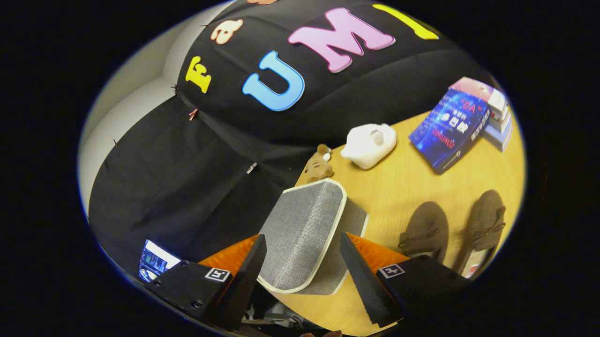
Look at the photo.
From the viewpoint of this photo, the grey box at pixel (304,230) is 26 cm away.
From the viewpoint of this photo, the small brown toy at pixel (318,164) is 71 cm away.
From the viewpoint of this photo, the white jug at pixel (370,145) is 44 cm away.
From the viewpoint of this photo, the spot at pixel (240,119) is 95 cm away.
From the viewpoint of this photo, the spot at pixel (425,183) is 30 cm away.
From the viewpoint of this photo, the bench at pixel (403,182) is 36 cm away.
